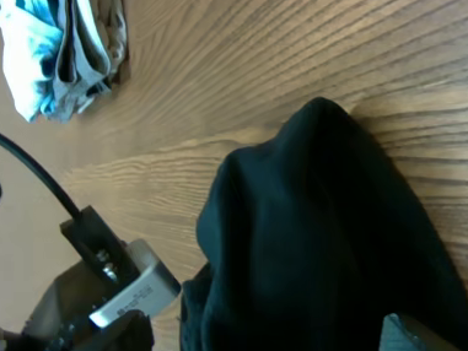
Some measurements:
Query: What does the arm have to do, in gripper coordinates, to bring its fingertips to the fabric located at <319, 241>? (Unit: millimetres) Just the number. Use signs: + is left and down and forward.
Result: -25, 29, 87
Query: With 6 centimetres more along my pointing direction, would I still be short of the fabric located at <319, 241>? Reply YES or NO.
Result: YES
